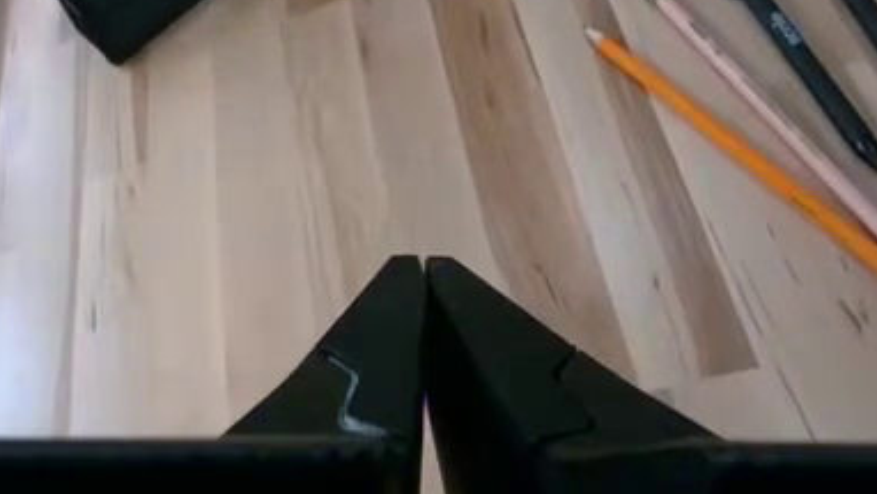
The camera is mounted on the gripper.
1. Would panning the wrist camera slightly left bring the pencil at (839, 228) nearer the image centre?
No.
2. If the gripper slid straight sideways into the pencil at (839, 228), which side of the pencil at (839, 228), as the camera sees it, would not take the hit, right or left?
Right.
